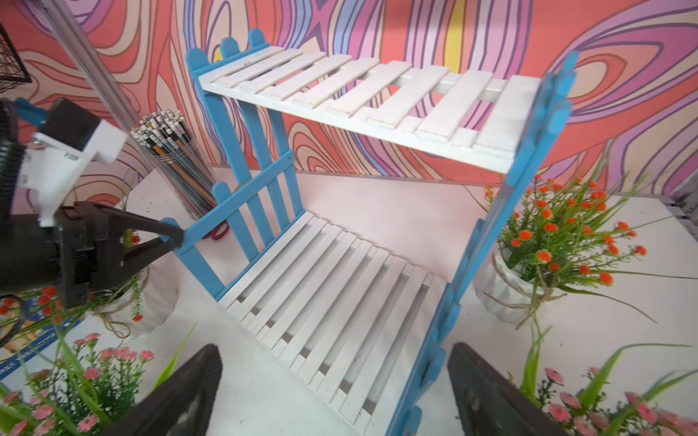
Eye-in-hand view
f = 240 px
Gripper tips nearest to the pink plant at x=558, y=411 or the white pot at x=158, y=294?
pink plant
Give me the fingertip distance to the rack at x=352, y=315. (in m) Leave out the unit.
0.267
